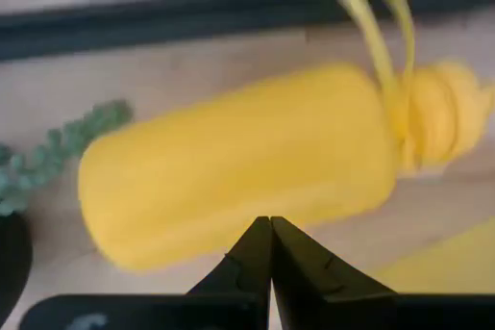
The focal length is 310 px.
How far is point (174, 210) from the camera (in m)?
0.128
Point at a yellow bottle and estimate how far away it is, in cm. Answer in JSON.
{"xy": [295, 148], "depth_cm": 12.4}
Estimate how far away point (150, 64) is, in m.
0.176
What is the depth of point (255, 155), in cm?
12.5
